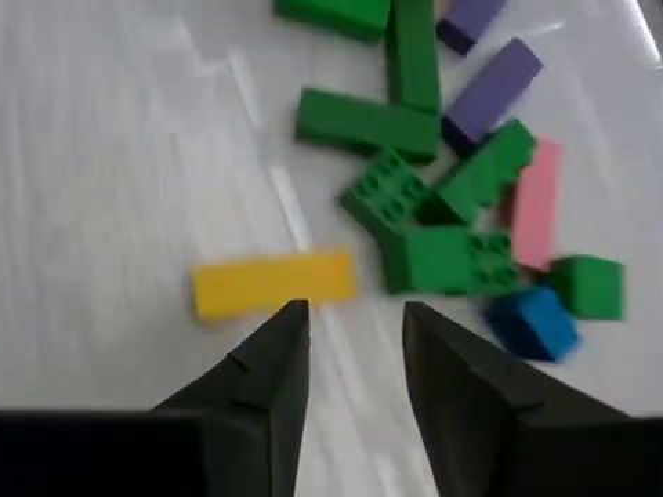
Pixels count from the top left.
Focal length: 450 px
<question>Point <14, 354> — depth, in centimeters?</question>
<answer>18.0</answer>
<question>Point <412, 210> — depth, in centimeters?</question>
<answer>22.4</answer>
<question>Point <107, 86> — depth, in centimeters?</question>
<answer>21.1</answer>
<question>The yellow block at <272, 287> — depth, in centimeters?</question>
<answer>20.2</answer>
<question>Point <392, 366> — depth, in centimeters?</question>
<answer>22.3</answer>
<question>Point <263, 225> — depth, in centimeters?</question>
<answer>21.9</answer>
